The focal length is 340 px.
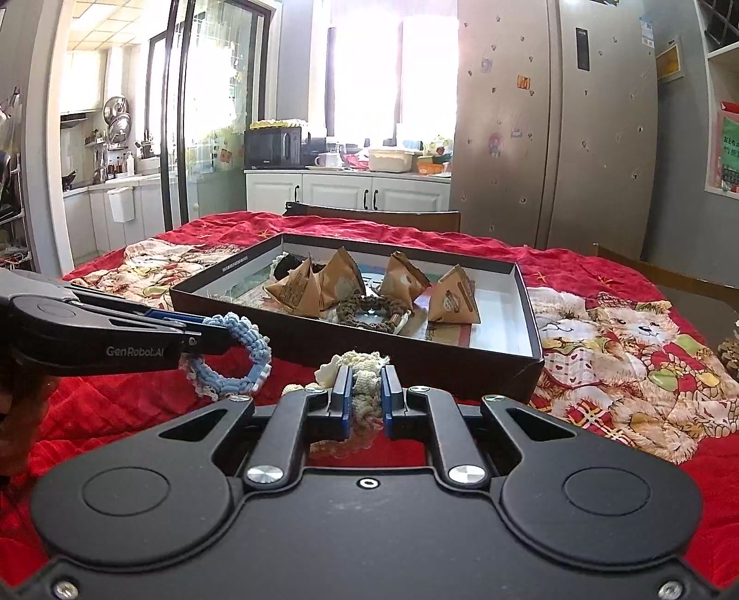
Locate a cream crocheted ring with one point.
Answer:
(365,369)

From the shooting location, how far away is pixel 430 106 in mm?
1971

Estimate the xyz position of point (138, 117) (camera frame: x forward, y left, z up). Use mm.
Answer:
(2815, 2522, 1915)

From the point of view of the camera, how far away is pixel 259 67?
2062mm

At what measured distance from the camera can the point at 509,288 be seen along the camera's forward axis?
1.266 feet

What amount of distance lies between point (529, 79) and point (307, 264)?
1.327 meters

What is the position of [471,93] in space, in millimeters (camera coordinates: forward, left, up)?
(1186, -424, 799)

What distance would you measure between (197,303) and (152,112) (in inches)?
149.32

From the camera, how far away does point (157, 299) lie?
0.352m

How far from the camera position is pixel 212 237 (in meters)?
0.584

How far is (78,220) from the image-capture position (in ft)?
8.351

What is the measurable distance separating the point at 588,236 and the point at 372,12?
2.036 meters

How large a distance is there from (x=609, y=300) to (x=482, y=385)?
295 mm

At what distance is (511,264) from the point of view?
0.388 metres

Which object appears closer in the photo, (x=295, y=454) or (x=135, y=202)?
(x=295, y=454)

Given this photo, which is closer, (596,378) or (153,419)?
(153,419)

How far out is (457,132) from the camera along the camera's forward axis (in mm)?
1271

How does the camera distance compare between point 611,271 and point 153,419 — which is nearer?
point 153,419
